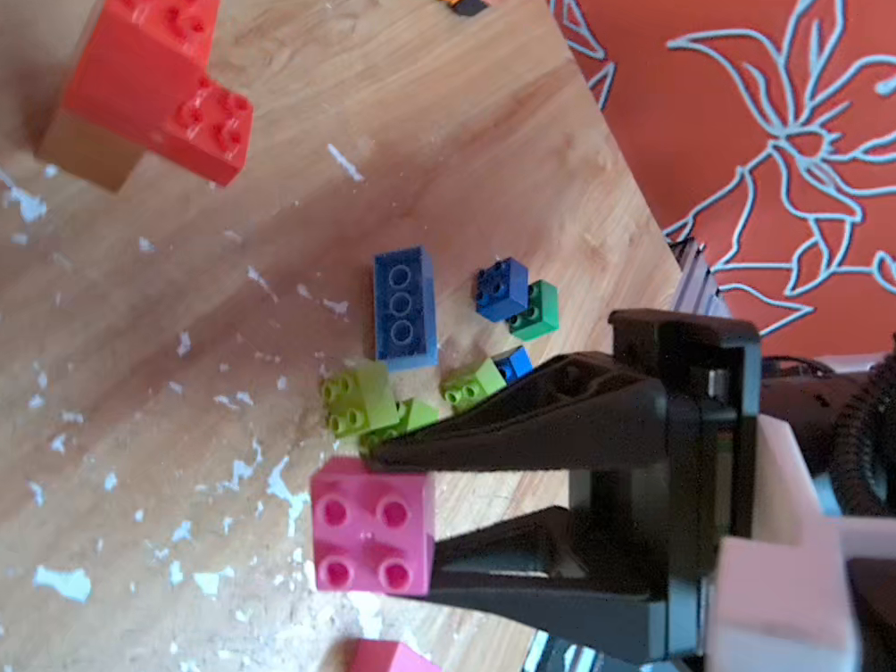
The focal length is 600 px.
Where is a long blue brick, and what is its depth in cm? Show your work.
Position in the image: (404, 308)
Edges: (406, 249), (406, 370)
Size in pixels = 370 - 249 = 121 px
Physical size ≈ 6.9 cm
Depth = focal length × physical size / size in pixels = 600 × 6.9 / 121 = 34.2 cm
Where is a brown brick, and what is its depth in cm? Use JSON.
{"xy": [90, 147], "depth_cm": 24.0}
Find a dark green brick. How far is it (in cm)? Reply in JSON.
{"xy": [536, 310], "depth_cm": 43.0}
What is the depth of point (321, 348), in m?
0.326
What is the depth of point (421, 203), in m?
0.411
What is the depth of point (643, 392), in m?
0.169
